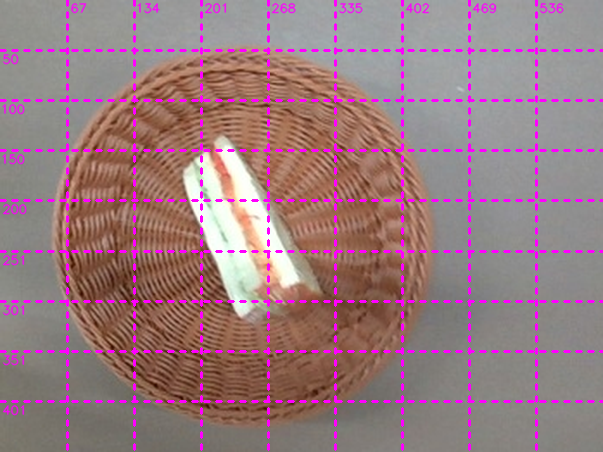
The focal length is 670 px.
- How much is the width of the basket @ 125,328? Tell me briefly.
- 29.0 centimetres, roughly.
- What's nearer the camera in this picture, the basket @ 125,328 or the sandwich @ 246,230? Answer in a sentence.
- The sandwich is closer.
